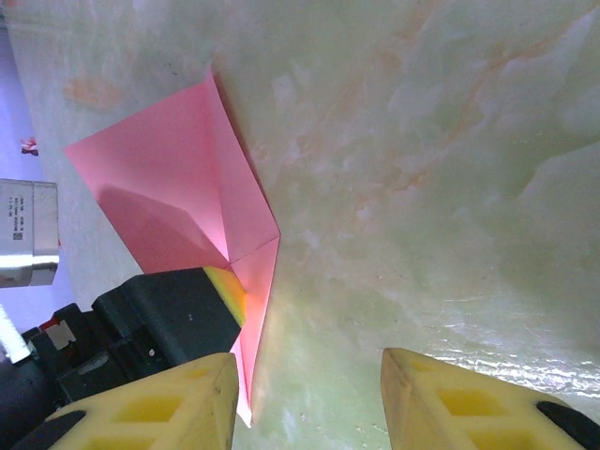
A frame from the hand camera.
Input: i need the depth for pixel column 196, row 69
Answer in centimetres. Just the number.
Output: 20.9
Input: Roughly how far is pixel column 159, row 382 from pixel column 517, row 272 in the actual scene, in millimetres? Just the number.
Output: 99
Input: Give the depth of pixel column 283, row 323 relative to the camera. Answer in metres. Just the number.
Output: 0.192
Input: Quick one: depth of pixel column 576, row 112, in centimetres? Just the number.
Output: 8.9
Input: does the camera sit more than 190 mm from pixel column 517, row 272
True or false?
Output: false
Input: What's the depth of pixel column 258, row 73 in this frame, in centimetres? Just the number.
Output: 17.2
